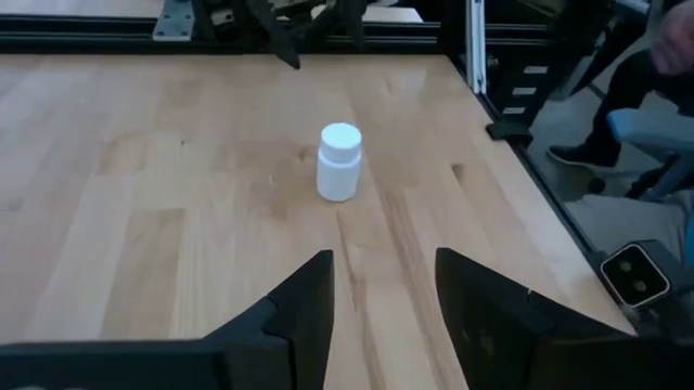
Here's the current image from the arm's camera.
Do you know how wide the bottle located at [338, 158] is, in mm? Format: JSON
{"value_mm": 38}
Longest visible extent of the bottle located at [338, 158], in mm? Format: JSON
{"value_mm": 76}
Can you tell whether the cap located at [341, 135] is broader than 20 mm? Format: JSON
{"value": true}
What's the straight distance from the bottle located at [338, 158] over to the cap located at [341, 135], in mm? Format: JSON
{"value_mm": 21}
